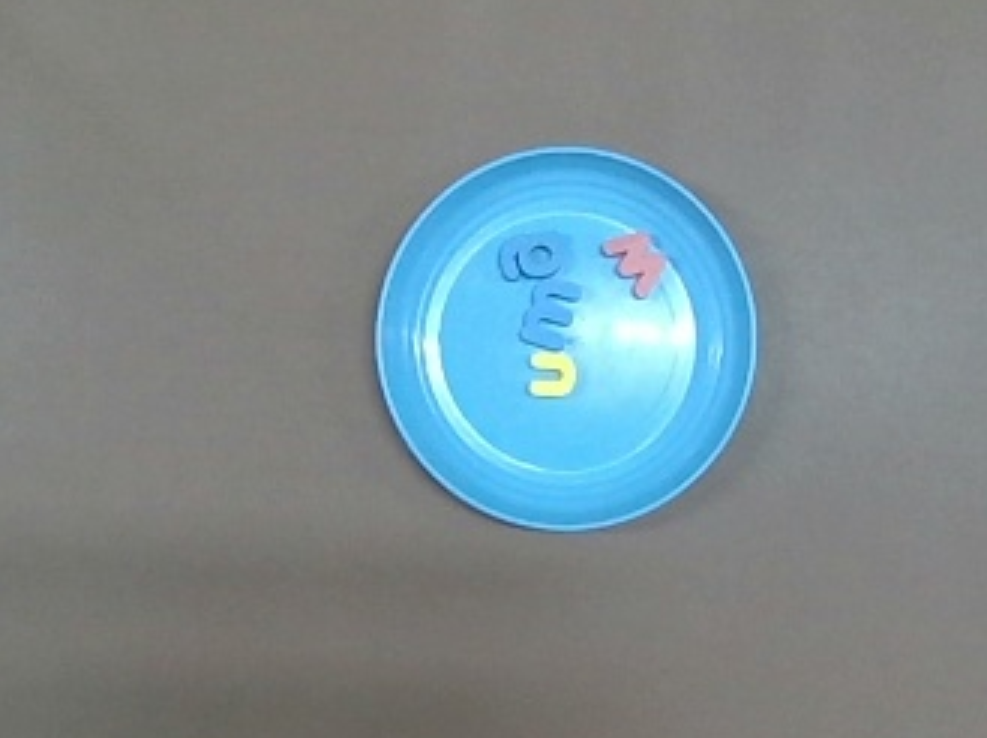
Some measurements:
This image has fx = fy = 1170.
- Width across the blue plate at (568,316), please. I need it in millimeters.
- About 195 mm
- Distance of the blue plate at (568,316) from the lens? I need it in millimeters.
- About 618 mm
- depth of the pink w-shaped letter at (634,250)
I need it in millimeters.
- About 614 mm
